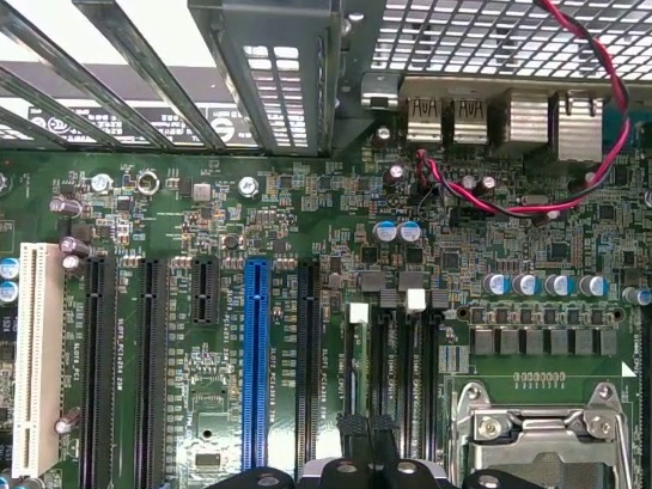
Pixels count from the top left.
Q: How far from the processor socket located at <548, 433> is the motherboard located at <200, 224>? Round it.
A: Approximately 16 centimetres
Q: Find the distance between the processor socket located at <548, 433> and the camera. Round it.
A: Approximately 18 centimetres
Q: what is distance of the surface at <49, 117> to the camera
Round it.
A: Approximately 16 centimetres
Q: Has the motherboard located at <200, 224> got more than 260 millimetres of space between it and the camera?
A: No
